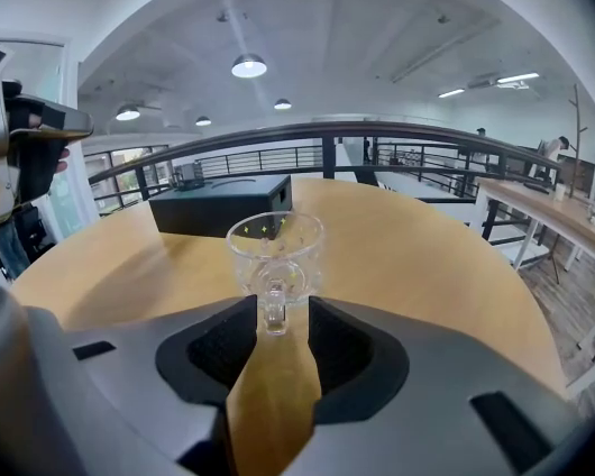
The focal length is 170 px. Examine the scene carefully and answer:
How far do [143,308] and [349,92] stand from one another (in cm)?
658.9

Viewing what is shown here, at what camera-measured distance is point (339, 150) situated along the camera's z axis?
5.039 metres

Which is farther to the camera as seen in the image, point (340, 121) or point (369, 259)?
point (340, 121)

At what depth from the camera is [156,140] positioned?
3.874 metres

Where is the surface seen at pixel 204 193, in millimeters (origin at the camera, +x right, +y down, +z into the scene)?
(-140, -65, 229)

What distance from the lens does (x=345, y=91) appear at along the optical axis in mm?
4242

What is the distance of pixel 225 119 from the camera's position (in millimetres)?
4880

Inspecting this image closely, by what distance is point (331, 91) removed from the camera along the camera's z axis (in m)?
4.258

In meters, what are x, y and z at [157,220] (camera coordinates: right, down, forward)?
(-0.261, -0.026, 0.258)

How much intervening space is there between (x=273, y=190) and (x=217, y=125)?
6.993m

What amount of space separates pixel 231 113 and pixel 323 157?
6.030 metres

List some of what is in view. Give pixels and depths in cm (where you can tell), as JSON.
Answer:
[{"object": "cup", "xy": [275, 245]}, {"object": "table", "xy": [431, 259], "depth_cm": 17.9}, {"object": "tray", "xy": [220, 207], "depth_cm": 21.9}]

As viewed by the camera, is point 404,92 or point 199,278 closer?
point 199,278

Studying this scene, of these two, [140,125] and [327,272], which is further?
[140,125]

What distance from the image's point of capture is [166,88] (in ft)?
9.008

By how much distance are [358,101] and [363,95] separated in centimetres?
24.4

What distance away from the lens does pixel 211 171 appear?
6.084 meters

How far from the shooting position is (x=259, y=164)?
5.604 meters
